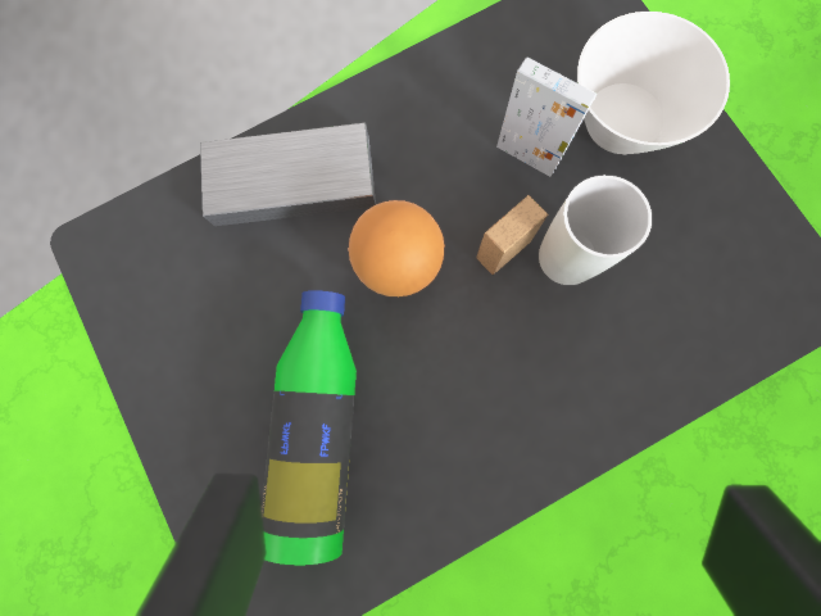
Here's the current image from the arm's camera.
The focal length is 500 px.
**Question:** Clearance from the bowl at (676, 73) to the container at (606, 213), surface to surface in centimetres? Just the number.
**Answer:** 5

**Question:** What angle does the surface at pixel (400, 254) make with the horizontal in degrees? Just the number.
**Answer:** 25

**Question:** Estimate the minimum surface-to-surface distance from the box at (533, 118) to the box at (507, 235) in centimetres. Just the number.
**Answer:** 5

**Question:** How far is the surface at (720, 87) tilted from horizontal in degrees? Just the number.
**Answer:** 72

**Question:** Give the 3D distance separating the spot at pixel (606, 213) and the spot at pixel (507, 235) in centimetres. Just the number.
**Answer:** 7

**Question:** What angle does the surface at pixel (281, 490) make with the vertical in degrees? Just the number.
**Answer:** 69

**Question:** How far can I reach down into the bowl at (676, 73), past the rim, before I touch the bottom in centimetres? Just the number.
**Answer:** 5

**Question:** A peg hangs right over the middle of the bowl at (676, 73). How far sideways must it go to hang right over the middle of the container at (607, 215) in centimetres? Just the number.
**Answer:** 12

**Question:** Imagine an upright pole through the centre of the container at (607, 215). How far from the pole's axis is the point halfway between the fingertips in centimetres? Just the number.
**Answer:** 16

